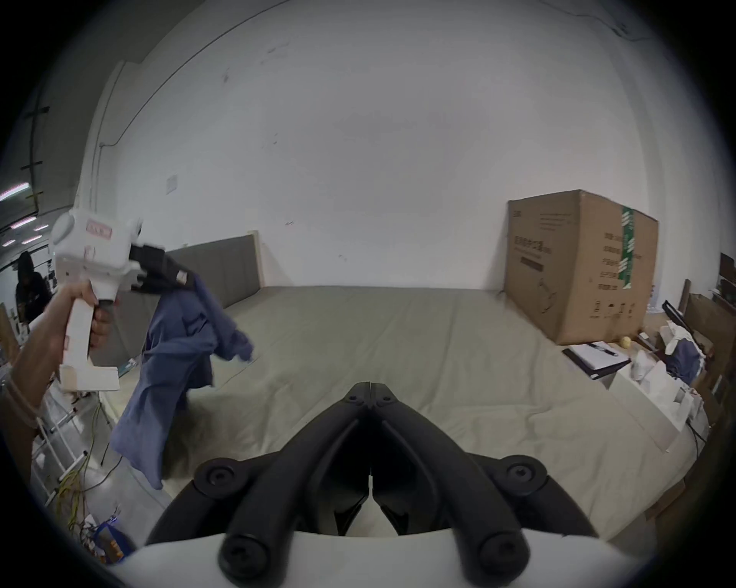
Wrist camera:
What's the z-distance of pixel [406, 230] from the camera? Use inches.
43.8
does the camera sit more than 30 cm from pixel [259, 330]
Yep
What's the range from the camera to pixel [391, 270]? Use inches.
47.0
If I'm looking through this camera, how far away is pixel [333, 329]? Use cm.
73.8
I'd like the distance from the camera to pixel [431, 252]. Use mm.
1120
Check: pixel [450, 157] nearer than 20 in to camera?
Nope
